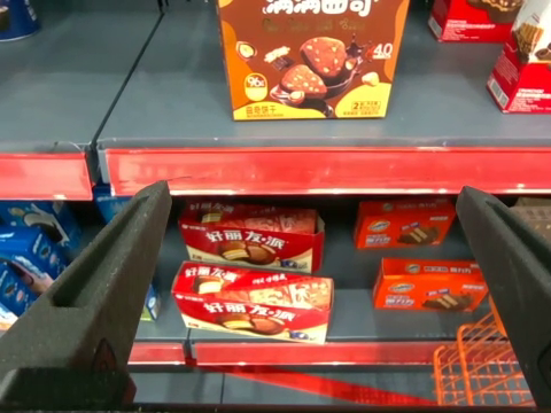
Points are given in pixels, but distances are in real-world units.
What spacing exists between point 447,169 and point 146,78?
293 millimetres

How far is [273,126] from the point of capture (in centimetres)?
30.9

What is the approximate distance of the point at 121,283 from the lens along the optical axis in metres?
0.09

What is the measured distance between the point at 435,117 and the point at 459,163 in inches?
1.81

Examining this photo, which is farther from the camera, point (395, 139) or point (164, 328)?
point (164, 328)

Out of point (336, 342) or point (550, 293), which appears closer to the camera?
point (550, 293)

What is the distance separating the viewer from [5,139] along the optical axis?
308mm

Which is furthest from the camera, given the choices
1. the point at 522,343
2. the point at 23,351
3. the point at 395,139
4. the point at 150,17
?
the point at 150,17

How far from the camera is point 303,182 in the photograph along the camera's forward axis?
1.000 feet

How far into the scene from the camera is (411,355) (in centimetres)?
59.9

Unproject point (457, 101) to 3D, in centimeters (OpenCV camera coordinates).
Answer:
(16.6, -9.6, 33.4)

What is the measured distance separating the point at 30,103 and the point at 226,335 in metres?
0.40

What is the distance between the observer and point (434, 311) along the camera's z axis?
2.023 ft

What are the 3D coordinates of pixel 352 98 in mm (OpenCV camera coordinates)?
(63, -88, 300)

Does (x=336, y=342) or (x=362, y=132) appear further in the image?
(x=336, y=342)

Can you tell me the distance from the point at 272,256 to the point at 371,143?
37.2cm

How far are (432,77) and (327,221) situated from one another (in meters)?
0.41

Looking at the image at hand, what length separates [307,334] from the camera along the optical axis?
55.1 centimetres

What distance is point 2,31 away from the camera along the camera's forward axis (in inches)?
16.36

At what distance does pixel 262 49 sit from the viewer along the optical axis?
270 mm

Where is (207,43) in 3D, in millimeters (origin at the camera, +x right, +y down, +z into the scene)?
(-78, -186, 424)

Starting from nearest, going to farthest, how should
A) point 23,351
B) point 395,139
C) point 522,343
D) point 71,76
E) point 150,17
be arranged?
point 23,351 → point 522,343 → point 395,139 → point 71,76 → point 150,17

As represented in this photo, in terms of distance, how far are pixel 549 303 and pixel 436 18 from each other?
1.442 ft
